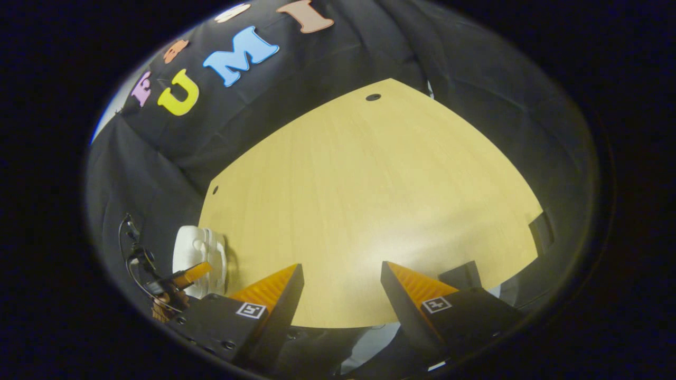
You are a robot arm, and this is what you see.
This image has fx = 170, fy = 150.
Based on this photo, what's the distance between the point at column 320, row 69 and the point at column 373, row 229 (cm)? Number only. 77.8
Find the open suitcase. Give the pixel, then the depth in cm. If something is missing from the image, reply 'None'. None
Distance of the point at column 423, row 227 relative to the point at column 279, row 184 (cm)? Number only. 38.0
